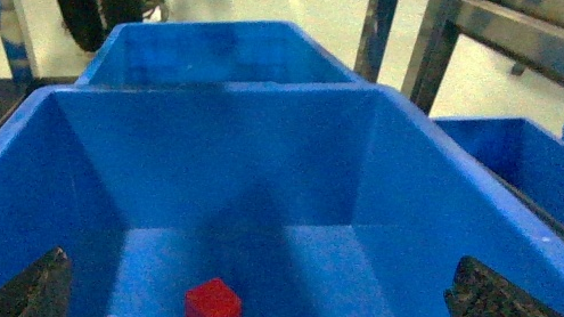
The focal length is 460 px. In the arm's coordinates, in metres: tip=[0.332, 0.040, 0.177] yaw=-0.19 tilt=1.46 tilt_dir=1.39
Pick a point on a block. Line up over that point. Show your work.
Block: pixel (213, 310)
Spot straight below the gripper: below the image
Gap right in the image ≈ -0.018 m
Gap up in the image ≈ 0.163 m
Image right, in the arm's axes = (cos(yaw), sin(yaw)) = (cos(-0.19), sin(-0.19)) = (0.982, -0.189)
Image up, in the arm's axes = (-sin(yaw), cos(yaw)) = (0.189, 0.982)
Move = gap right · image right + gap up · image up = -0.018 · (0.982, -0.189) + 0.163 · (0.189, 0.982) = (0.013, 0.163) m
Goal = tip + move = (0.332, 0.040) + (0.013, 0.163) = (0.345, 0.203) m
Length of the move = √(0.013² + 0.163²) = 0.164 m
Lined up before the move (within 0.02 m)? 0.164 ≥ 0.02, so no
